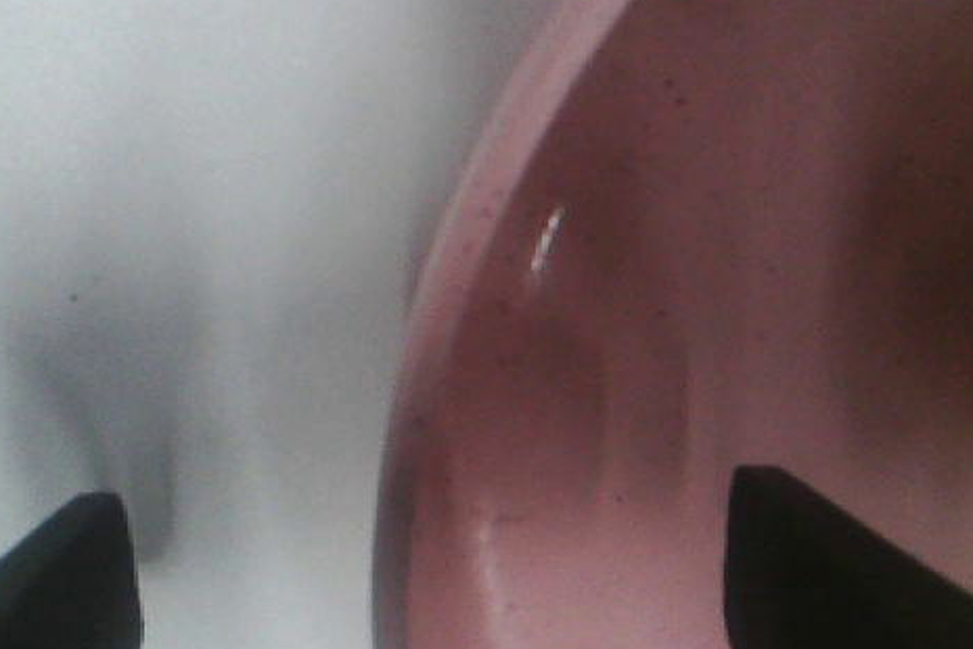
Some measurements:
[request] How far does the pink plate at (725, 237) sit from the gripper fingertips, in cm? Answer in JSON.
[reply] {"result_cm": 5.2}
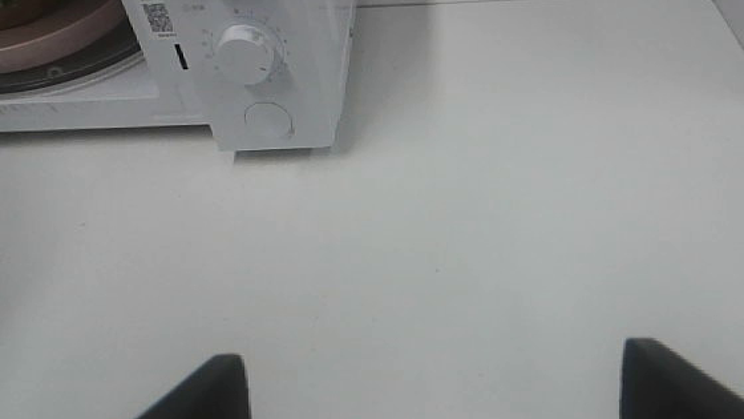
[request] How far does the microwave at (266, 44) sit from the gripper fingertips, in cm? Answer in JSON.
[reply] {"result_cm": 37.0}
